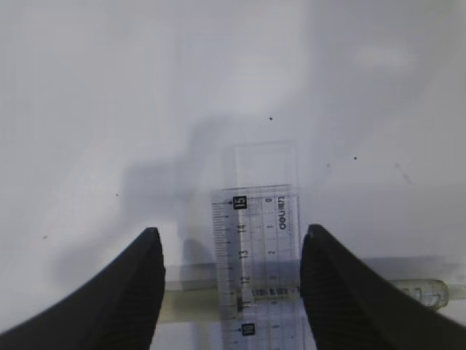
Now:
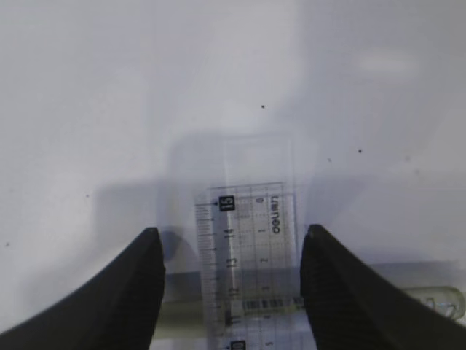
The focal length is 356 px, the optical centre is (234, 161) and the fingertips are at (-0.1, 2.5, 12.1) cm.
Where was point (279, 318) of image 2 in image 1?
[284, 304]
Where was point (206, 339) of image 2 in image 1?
[220, 322]
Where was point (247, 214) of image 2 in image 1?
[257, 212]
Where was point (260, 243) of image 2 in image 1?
[268, 237]
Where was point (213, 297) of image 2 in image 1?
[227, 285]
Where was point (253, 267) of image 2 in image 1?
[262, 259]
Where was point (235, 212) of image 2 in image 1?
[247, 210]
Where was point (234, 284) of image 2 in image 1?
[245, 273]
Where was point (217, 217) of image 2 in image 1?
[231, 214]
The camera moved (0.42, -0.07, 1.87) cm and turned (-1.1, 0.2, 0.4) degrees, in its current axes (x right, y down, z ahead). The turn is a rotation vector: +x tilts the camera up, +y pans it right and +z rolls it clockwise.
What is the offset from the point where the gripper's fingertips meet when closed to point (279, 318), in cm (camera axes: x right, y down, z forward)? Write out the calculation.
Match in image 1: (284, 304)
Lens distortion: small
Corrected for the turn = (284, 304) rotated by (1.1, -0.2, -0.4) degrees = (283, 296)
Shift in y = 296 − 318 = -22 px
Pixels from centre = 296 − 161 = 135 px
Depth = (focal length × move down − pixels from centre × move ahead) ÷ shift = (356 × (-0.07) − 135 × 1.87) ÷ (-22) = (-24.92 − 252.45) ÷ (-22) = -277.37 ÷ (-22) = 12.6 cm
Right of the camera = (x − centre x) × depth ÷ focal length = (279 − 234) × 12.6 ÷ 356 = 1.6 cm
Down from the camera = (y − centre y) × depth ÷ focal length = (318 − 161) × 12.6 ÷ 356 = 5.6 cm
Offset = (right, down, depth) − fingertips = (1.6, 5.6, 12.6) − (-0.1, 2.5, 12.1) = (1.7, 3.1, 0.5) cm
Would closing now pinch that exact spot? no
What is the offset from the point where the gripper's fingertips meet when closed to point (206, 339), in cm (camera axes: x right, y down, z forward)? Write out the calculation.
Match in image 1: (220, 322)
Lens distortion: small
Corrected for the turn = (220, 322) rotated by (1.1, -0.2, -0.4) degrees = (220, 314)
Shift in y = 314 − 339 = -25 px
Pixels from centre = 314 − 161 = 153 px
Depth = (focal length × move down − pixels from centre × move ahead) ÷ shift = (356 × (-0.07) − 153 × 1.87) ÷ (-25) = (-24.92 − 286.11) ÷ (-25) = -311.03 ÷ (-25) = 12.4 cm
Right of the camera = (x − centre x) × depth ÷ focal length = (206 − 234) × 12.4 ÷ 356 = -1.0 cm
Down from the camera = (y − centre y) × depth ÷ focal length = (339 − 161) × 12.4 ÷ 356 = 6.2 cm
Offset = (right, down, depth) − fingertips = (-1.0, 6.2, 12.4) − (-0.1, 2.5, 12.1) = (-0.9, 3.7, 0.3) cm
Would closing now pinch that exact spot? no
